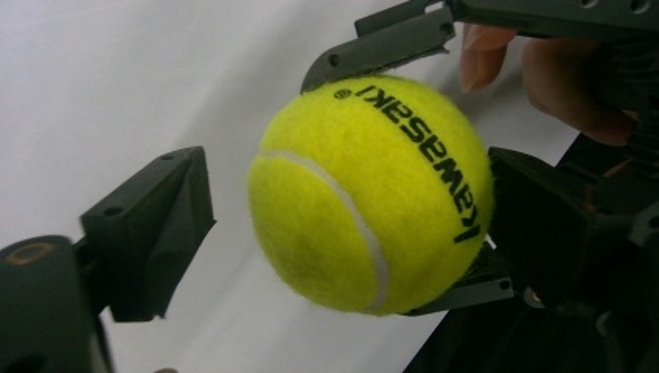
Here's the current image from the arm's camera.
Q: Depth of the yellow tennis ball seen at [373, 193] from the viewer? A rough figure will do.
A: Around 8 centimetres
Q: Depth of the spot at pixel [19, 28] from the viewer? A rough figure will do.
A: Around 15 centimetres
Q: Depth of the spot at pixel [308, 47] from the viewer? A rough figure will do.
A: Around 17 centimetres
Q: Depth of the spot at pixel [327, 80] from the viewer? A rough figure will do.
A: Around 9 centimetres
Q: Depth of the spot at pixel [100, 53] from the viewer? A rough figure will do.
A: Around 16 centimetres
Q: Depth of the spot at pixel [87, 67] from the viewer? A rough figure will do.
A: Around 16 centimetres
